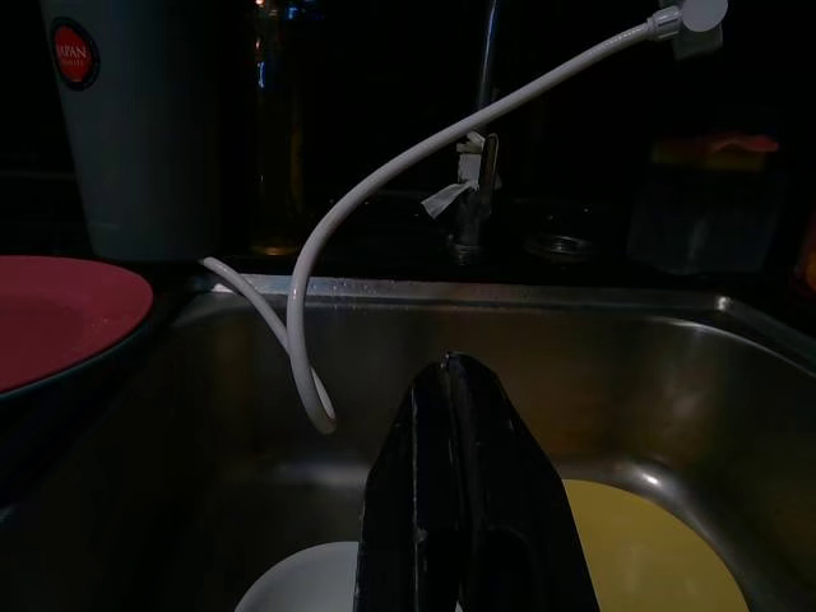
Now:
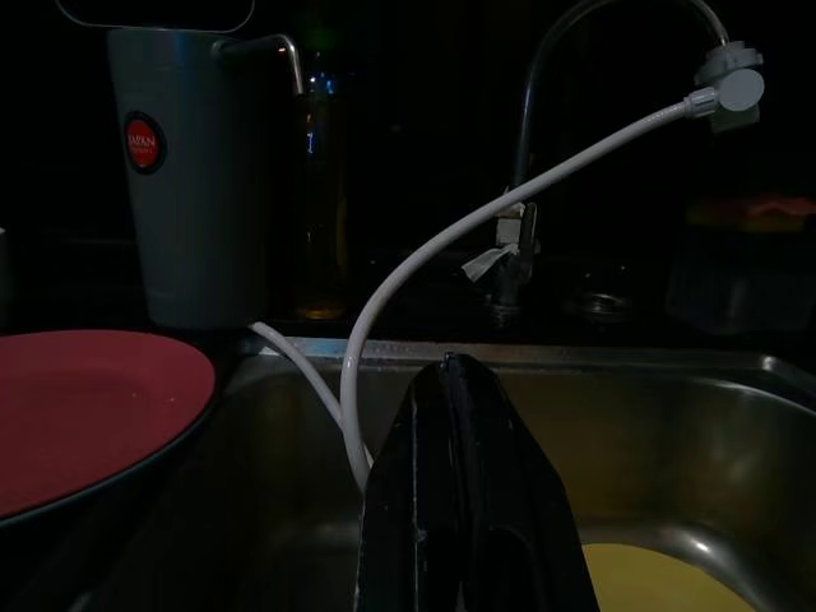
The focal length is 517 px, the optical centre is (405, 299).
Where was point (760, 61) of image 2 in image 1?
out of view
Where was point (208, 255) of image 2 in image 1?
[151, 183]
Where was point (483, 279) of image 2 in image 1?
[444, 217]
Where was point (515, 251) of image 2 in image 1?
[476, 187]
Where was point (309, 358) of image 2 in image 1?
[263, 295]
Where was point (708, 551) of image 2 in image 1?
[657, 484]
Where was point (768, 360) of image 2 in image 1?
[722, 300]
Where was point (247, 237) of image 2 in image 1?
[194, 165]
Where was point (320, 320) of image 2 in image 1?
[276, 256]
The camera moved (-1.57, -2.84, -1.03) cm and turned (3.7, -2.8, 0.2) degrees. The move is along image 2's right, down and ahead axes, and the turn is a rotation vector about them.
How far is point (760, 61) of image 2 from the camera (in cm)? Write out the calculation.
In image 1: out of view, so can't triangulate
Depth by eye ~ 38.0 cm
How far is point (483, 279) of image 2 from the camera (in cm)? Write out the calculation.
In image 1: (444, 217)
Lens distortion: small
With the camera's turn undone = (444, 217) rotated by (-3.7, 2.8, -0.2) degrees = (469, 250)
Shift in y = 250 - 279 = -29 px
Pixels from centre = 250 - 299 = -49 px
Depth = (focal length * move down - pixels from centre * move ahead) / shift = (517 * (-2.84) - (-49) * (-1.03)) / (-29) = (-1468.28 - 50.47) / (-29) = -1518.75 / (-29) = 52.4 cm
